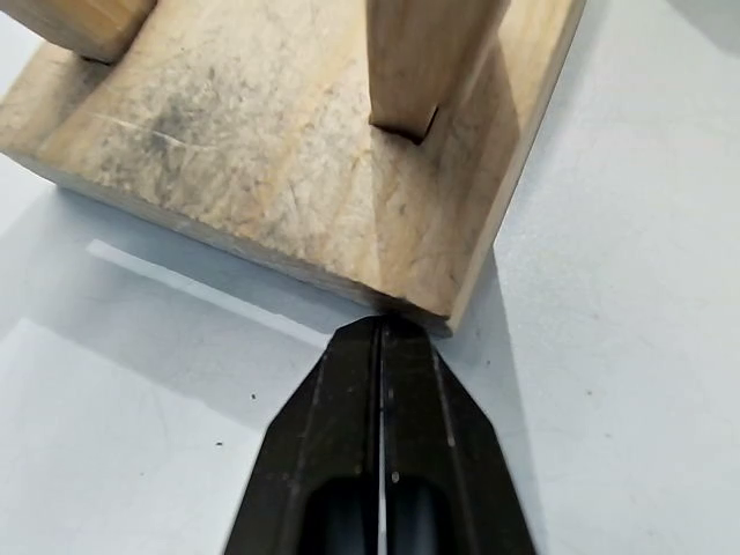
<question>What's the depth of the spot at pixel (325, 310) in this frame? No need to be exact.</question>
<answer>10 centimeters</answer>
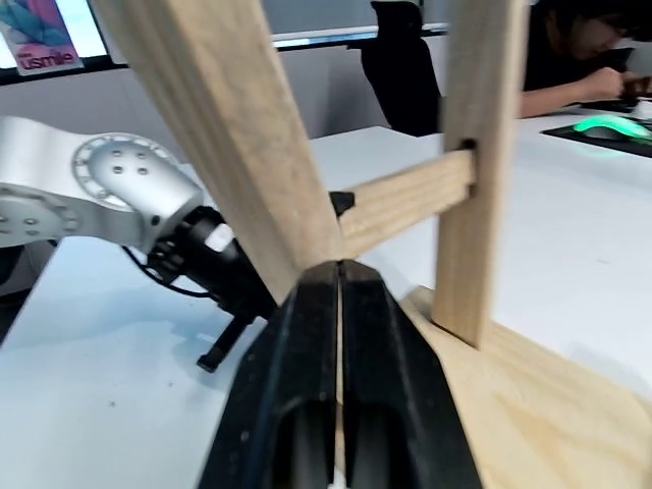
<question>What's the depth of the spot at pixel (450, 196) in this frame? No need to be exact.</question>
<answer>16 centimeters</answer>
